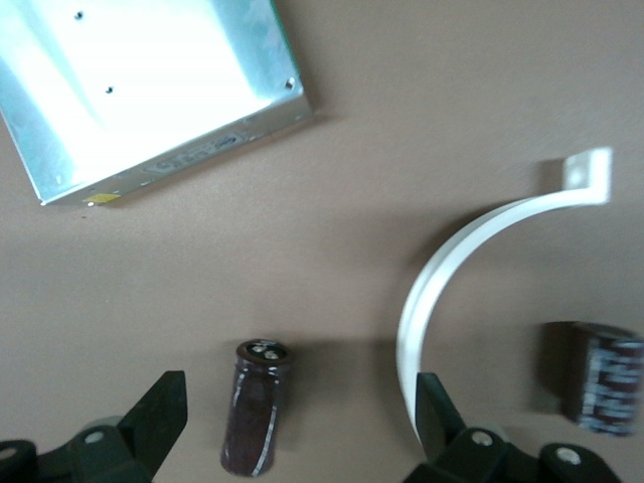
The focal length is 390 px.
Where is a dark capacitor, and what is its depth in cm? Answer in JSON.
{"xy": [257, 406], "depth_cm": 19.3}
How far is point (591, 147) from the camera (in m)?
0.194
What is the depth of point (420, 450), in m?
0.215
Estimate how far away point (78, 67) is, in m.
0.169
